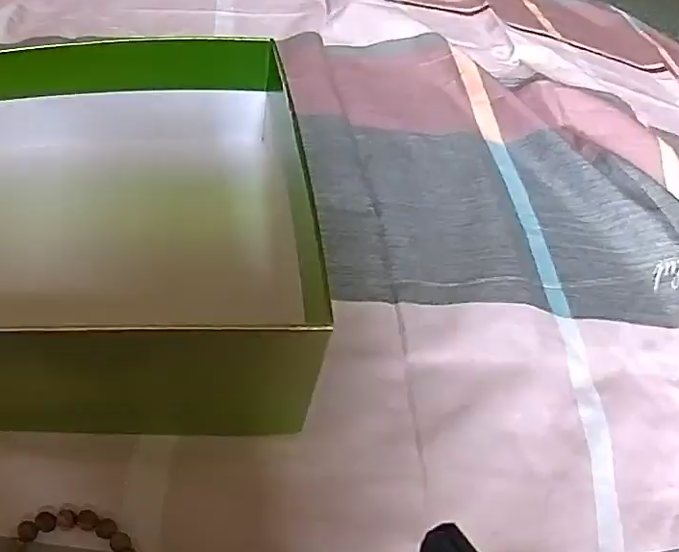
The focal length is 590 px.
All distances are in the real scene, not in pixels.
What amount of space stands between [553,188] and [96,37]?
0.371m

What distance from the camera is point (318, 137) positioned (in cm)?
37.4

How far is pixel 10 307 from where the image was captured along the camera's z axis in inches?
9.74

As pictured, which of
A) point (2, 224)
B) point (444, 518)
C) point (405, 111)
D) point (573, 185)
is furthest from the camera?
point (405, 111)

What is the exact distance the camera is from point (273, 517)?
20.9cm

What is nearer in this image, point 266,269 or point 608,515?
point 608,515

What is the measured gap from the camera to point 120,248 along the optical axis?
11.14 inches

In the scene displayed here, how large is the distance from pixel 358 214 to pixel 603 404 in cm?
16.6

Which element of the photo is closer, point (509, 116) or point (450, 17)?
point (509, 116)

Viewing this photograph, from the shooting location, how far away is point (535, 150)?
40.1 cm

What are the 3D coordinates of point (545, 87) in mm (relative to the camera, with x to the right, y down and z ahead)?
(181, -159, 464)

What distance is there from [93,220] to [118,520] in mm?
164

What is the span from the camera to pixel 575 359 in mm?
292

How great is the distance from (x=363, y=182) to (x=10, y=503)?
0.841 ft

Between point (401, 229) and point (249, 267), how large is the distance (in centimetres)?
9.1

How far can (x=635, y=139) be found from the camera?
438 millimetres

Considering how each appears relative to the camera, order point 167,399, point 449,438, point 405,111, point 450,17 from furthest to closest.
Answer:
point 450,17 > point 405,111 > point 449,438 > point 167,399

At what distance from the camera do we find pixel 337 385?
0.832 ft

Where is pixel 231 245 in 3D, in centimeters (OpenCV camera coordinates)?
(-5.4, -1.6, 29.7)

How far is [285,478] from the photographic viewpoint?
0.221 m

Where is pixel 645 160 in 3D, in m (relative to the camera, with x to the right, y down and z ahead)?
(0.251, -0.098, 0.426)

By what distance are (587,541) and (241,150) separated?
0.282 metres

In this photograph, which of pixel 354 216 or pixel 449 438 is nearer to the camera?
pixel 449 438
